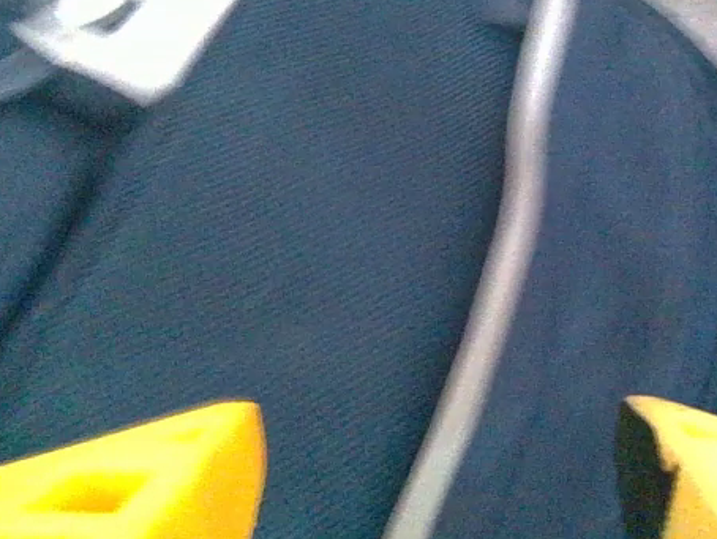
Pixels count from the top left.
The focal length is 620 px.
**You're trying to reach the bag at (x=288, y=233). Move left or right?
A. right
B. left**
B

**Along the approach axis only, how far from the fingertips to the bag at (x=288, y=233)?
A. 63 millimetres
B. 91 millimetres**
B

